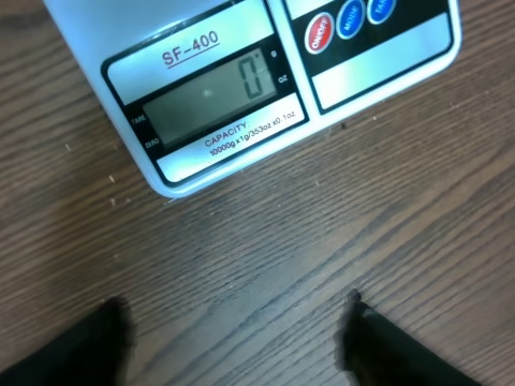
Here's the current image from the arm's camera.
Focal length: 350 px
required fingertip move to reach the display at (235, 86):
left by 2 millimeters, up by 50 millimeters and forward by 74 millimeters
